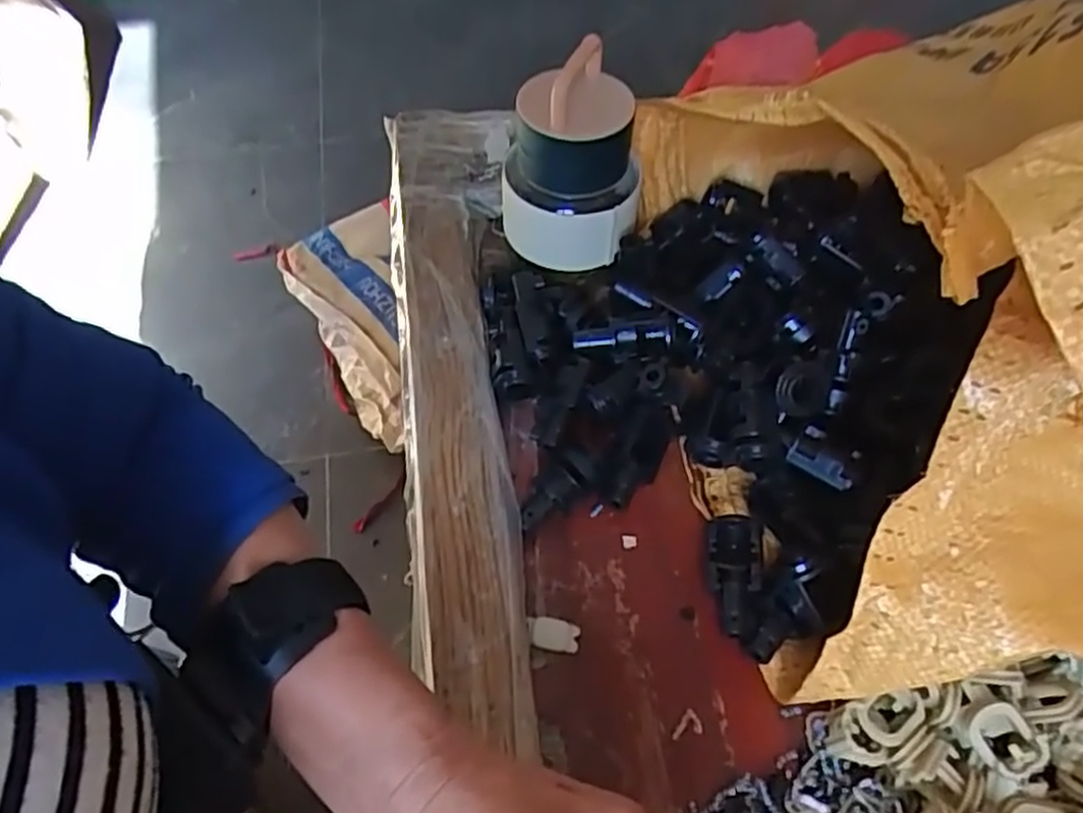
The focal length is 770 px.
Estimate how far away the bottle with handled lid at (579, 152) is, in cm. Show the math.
Edges: (587, 35), (585, 271)
Actual span ~ 12.7 cm
Span in pixels = sqrt((587 - 585)**2 + (271 - 35)**2) = 236 px
Depth = focal length * actual span / span in pixels = 770 * 12.7 / 236 = 41.4 cm
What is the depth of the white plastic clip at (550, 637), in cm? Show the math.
Edges: (527, 624), (580, 633)
Actual span ~ 2.4 cm
Span in pixels = sqrt((580 - 527)**2 + (633 - 624)**2) = 54 px
Depth = focal length * actual span / span in pixels = 770 * 2.4 / 54 = 34.2 cm
